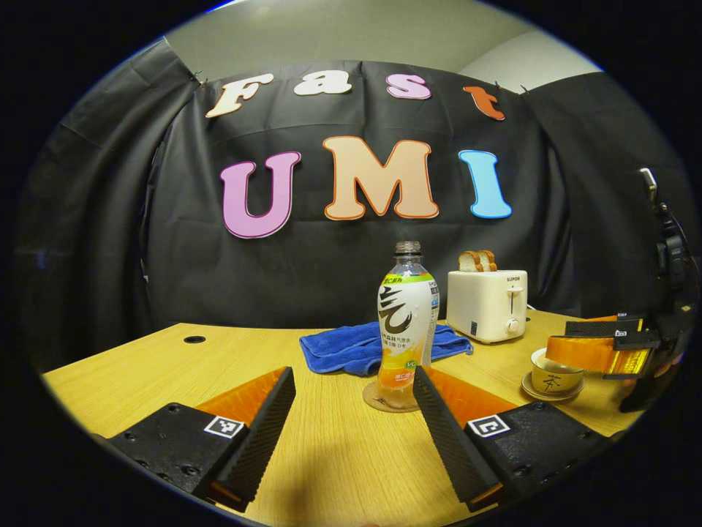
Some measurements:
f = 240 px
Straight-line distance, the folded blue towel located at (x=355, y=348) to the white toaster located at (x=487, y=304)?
0.259 m.

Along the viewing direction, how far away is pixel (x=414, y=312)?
0.207 m.

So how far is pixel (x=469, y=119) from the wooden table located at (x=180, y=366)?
1.234 m.

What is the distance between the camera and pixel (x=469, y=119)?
0.693 m.

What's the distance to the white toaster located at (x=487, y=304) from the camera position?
0.381 m.

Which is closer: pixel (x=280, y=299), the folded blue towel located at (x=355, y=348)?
The folded blue towel located at (x=355, y=348).

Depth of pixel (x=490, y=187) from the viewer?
0.679 m.

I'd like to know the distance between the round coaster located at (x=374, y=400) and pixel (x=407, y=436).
0.077 m.

